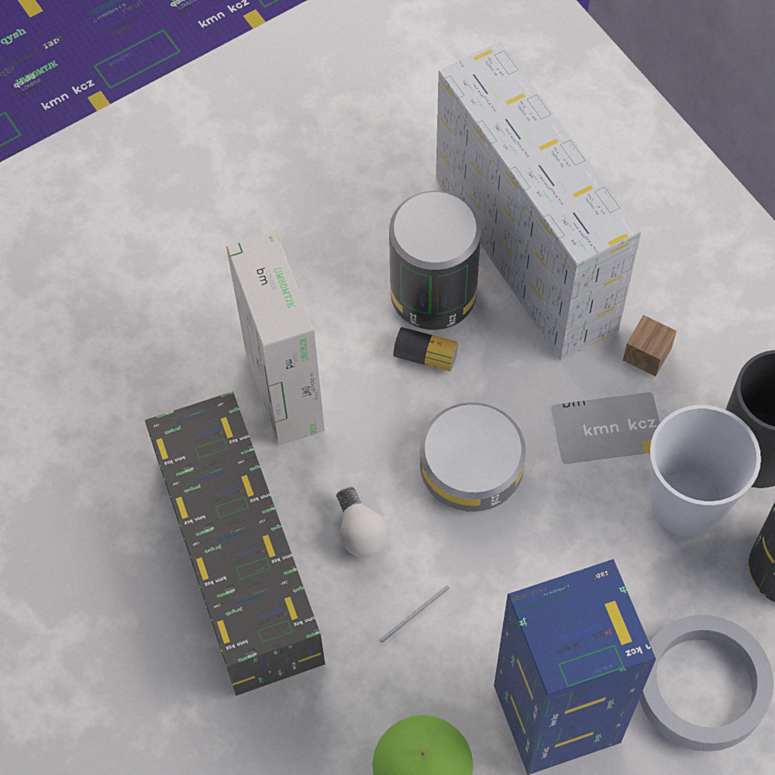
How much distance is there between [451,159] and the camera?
1472mm

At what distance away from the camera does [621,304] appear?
1.43m

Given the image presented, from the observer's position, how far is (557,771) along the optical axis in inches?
51.32

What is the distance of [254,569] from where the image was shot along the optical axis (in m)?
1.30

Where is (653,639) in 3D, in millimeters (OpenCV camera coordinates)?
(203, 193, 1324)

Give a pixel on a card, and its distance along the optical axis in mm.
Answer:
(605, 427), 1429 mm

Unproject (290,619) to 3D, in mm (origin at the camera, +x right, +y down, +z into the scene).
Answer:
(-72, 172, 1282)

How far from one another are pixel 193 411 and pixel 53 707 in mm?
251

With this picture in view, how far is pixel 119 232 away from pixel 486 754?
558 mm

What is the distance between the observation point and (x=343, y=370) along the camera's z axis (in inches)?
57.34

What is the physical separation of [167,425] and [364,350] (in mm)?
198

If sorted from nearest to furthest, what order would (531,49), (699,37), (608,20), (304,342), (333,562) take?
(304,342), (333,562), (531,49), (699,37), (608,20)

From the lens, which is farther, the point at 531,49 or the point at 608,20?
the point at 608,20

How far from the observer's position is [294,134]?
5.129 ft

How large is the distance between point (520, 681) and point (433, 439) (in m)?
0.25

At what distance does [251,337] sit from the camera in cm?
134.6

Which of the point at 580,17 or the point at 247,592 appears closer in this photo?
the point at 247,592

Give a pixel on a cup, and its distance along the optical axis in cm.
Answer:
(700, 467), 139.8 cm

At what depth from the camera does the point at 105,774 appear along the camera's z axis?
130.7 centimetres
